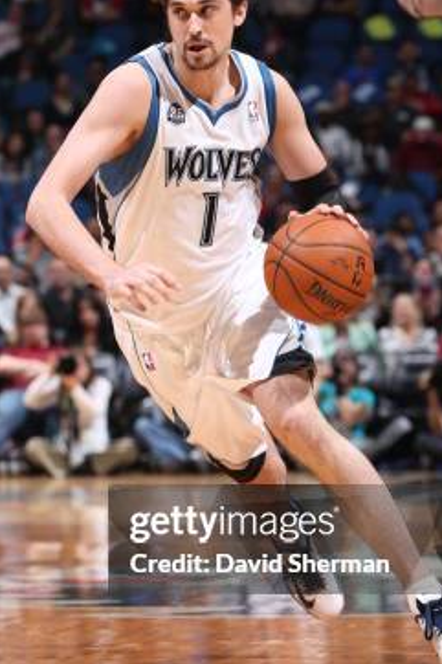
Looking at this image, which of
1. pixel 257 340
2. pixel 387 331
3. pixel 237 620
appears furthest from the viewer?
pixel 387 331

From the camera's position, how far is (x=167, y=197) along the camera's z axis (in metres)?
6.26

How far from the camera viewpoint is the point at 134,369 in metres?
6.56

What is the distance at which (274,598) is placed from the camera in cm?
818

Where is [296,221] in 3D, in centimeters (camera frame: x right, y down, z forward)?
(24, -35, 611)

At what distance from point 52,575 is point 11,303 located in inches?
315

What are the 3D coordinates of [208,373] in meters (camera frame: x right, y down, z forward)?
(-0.04, 0.13, 6.32)

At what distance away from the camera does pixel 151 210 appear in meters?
6.28

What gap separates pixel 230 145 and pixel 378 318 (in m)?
10.4

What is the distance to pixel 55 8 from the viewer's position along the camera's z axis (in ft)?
69.8

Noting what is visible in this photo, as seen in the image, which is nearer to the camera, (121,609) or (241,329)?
(241,329)

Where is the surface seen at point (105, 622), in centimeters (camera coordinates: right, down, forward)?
(-44, 110, 737)

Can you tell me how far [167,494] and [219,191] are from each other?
6797 mm

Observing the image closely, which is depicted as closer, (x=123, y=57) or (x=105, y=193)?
(x=105, y=193)

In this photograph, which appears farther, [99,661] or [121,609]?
[121,609]

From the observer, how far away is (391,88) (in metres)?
20.1

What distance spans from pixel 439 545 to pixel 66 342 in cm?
796

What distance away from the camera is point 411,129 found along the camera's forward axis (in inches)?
775

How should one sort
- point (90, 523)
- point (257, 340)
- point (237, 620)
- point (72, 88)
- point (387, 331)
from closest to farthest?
point (257, 340) < point (237, 620) < point (90, 523) < point (387, 331) < point (72, 88)

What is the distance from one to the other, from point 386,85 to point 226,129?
14.5 metres

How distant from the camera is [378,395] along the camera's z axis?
16.0 meters

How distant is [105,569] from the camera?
906 centimetres

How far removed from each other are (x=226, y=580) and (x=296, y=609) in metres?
1.01
